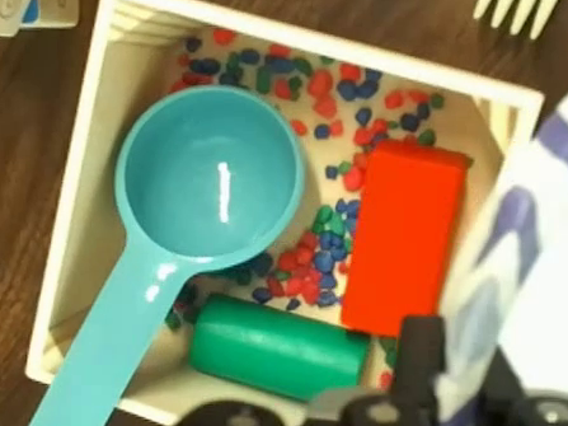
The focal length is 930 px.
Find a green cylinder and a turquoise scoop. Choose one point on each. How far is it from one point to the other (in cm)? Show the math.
Green cylinder: pixel (262, 347), depth ≈ 32.6 cm
Turquoise scoop: pixel (211, 160), depth ≈ 31.8 cm
Offset in the image plane ≈ 6.7 cm
Depth offset = 32.6 - 31.8 = 0.8 cm
Distance = √(offset in the image plane² + depth offset²) = √(6.7² + 0.8²) = 6.7 cm
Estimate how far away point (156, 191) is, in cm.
31.6
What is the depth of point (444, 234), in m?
0.30
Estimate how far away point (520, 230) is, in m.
0.13
